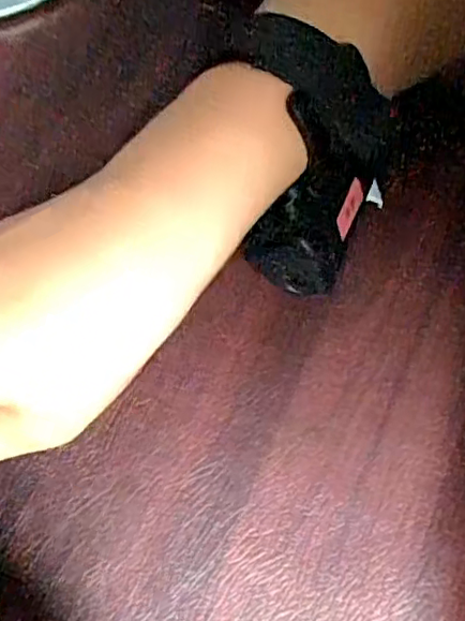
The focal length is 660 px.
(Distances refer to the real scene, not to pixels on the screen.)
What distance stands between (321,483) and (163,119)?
0.167m

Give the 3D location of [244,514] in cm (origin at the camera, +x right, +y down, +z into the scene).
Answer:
(0.5, 8.9, 28.3)

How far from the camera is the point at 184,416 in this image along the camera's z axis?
0.297 meters

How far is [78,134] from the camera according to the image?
0.362 meters

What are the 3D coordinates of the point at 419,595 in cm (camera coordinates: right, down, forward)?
(7.8, 12.0, 27.0)

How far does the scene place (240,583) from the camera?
0.272 meters

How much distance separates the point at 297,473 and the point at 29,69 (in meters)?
0.265

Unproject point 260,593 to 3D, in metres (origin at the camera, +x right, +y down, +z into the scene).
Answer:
(0.012, 0.119, 0.271)

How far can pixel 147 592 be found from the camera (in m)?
0.270

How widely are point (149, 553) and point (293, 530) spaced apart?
2.45 inches

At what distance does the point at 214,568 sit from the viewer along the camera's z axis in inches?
10.79

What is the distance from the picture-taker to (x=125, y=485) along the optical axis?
285 millimetres

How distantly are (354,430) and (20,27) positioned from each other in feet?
0.953

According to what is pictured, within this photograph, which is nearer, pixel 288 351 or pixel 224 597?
pixel 224 597

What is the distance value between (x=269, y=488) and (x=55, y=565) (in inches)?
3.82

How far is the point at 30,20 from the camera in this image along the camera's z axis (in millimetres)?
384

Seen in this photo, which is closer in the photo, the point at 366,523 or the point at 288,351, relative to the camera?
the point at 366,523

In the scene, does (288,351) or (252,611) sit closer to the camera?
(252,611)

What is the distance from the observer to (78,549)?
0.276 meters

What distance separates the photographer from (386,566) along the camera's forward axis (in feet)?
0.902
